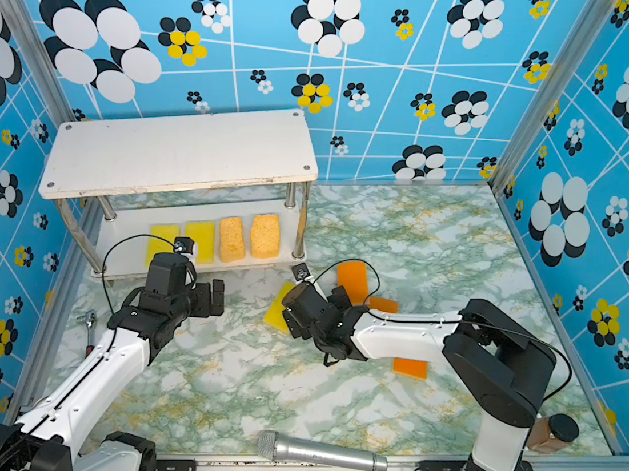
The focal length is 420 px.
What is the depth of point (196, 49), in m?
0.967
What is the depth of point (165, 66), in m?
0.994
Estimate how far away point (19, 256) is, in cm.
91.8
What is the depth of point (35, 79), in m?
0.968
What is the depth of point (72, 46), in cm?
95.3
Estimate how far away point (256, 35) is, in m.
0.937
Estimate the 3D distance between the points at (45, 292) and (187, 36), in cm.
70.2
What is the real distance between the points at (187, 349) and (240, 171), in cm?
41.8
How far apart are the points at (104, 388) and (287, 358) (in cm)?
47.5
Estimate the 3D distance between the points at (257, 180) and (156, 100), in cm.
46.1
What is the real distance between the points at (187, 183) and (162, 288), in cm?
20.2
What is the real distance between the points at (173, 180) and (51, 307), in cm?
54.2
